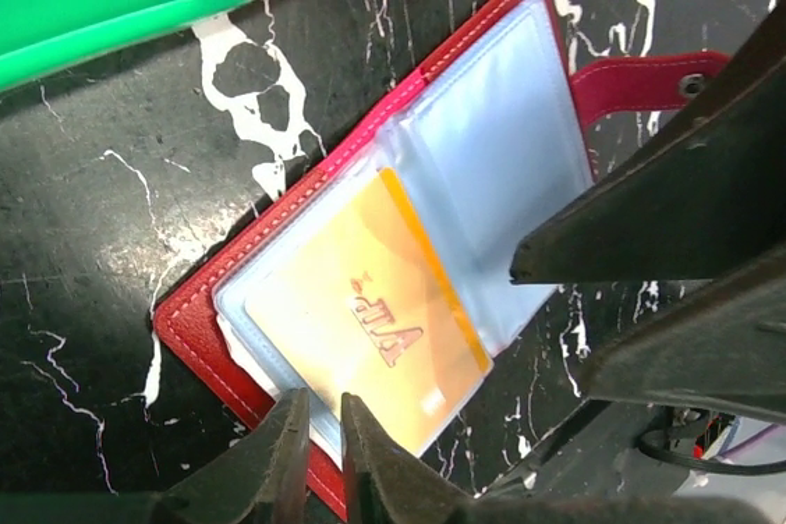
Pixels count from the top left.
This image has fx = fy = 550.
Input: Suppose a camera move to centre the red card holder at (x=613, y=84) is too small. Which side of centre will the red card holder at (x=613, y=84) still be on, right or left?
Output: right
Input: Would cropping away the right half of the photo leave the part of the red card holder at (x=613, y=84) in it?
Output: no
